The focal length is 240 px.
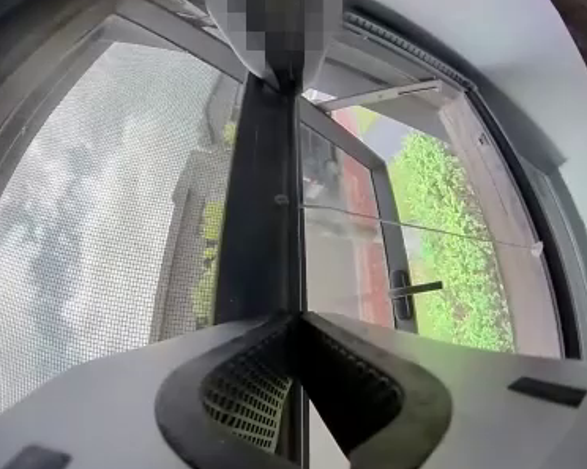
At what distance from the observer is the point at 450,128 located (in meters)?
0.522

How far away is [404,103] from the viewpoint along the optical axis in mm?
524

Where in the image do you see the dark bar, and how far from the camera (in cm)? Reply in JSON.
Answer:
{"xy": [259, 215], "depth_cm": 12.0}

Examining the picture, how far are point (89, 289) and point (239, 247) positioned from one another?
8.33 inches

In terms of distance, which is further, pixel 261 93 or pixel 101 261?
pixel 101 261

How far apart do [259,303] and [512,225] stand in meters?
0.513

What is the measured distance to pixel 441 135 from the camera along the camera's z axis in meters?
0.573

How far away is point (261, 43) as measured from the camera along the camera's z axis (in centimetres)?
12.1

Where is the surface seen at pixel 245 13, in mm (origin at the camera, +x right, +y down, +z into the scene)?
(-30, -135, 108)

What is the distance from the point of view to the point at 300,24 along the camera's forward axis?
0.373ft

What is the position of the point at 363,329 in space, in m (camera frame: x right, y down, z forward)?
(0.027, 0.037, 0.089)

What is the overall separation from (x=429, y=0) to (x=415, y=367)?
0.573 meters

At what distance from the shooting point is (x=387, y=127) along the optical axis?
61.7cm

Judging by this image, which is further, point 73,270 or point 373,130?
point 373,130

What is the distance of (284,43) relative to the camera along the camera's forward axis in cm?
12.1

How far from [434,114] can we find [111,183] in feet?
2.411

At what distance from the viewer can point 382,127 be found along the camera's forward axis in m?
0.616

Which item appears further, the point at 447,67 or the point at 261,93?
the point at 447,67

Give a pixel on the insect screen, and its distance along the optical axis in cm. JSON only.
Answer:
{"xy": [74, 255], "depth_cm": 19.9}
